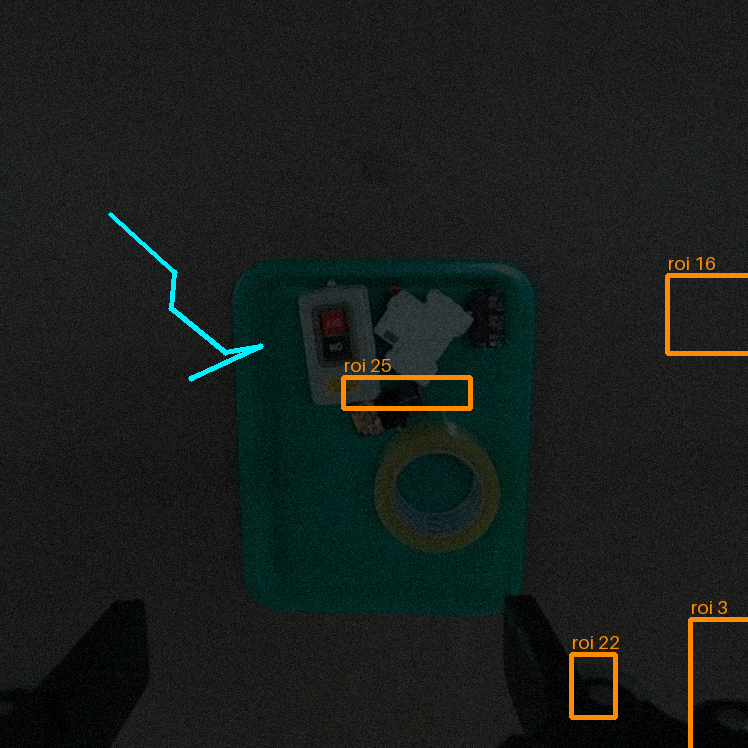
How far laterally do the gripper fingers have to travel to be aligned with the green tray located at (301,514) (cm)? left 5.4 cm
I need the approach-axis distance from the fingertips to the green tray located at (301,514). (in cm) ~42.0 cm
